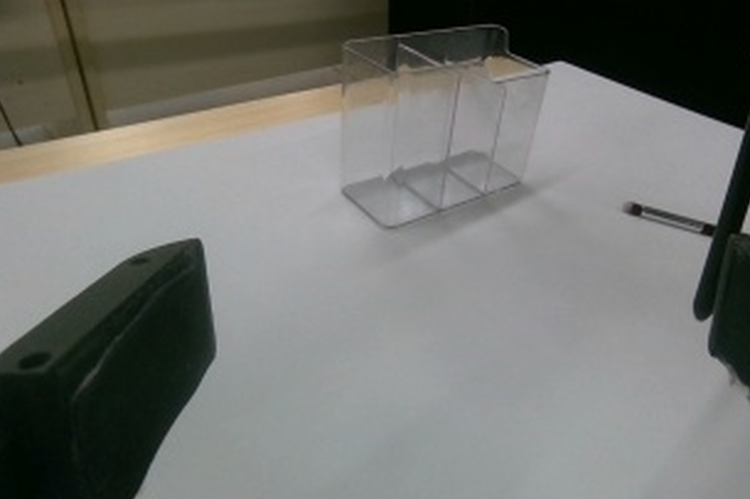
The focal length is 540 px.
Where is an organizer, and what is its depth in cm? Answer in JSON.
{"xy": [441, 119], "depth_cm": 30.6}
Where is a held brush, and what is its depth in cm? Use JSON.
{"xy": [741, 188], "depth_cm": 16.5}
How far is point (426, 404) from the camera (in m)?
0.23
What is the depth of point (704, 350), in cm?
27.1
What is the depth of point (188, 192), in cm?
34.3
